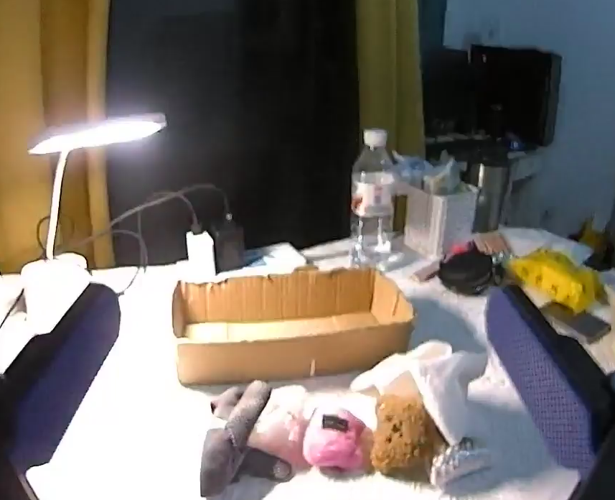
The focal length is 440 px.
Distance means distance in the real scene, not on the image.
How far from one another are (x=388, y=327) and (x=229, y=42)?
2.799ft

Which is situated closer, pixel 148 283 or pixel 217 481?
pixel 217 481

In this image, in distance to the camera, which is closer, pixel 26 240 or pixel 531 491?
pixel 531 491

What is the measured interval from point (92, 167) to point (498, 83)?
185.2 cm

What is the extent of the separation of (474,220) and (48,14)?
83.3 cm

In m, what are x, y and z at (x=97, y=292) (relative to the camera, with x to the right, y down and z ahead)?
(-0.056, 0.013, 0.109)

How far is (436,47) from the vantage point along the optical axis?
5.577 ft

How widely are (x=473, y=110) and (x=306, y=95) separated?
44.28 inches

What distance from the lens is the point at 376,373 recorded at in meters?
0.402

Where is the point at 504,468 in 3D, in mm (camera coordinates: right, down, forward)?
(178, 211, 344)

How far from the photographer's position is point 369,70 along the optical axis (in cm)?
114.3

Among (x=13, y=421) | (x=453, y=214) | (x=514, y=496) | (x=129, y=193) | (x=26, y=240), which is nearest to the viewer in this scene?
(x=13, y=421)

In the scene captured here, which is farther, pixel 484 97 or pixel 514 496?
pixel 484 97

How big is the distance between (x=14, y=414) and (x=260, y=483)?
323 millimetres

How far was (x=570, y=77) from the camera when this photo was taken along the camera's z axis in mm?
1850

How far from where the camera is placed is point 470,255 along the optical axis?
0.642m

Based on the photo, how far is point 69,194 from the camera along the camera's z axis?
2.203 ft

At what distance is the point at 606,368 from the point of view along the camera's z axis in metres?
0.442

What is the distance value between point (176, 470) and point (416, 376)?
22.1 centimetres

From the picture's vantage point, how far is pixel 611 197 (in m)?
1.930

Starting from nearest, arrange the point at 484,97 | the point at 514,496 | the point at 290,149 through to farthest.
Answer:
1. the point at 514,496
2. the point at 290,149
3. the point at 484,97

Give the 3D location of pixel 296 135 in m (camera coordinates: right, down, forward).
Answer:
(-0.034, -0.335, 1.259)

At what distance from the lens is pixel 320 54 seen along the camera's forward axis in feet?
4.011
